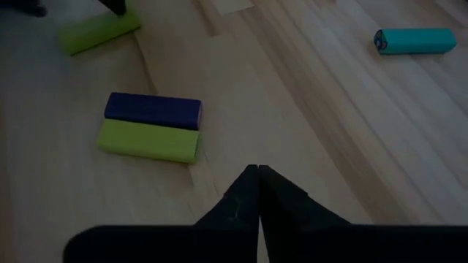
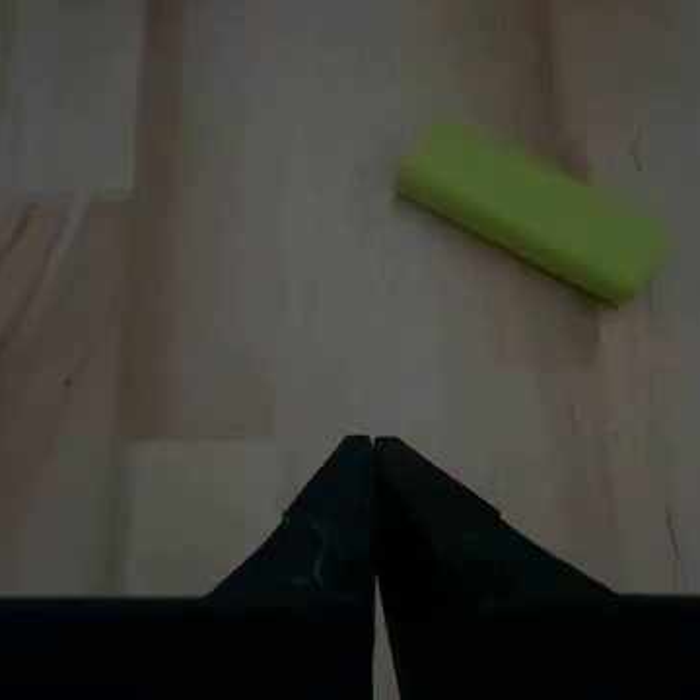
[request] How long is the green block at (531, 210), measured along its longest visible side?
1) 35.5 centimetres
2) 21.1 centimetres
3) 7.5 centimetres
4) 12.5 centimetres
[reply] 3
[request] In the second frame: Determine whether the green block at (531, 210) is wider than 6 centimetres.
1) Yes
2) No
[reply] 2
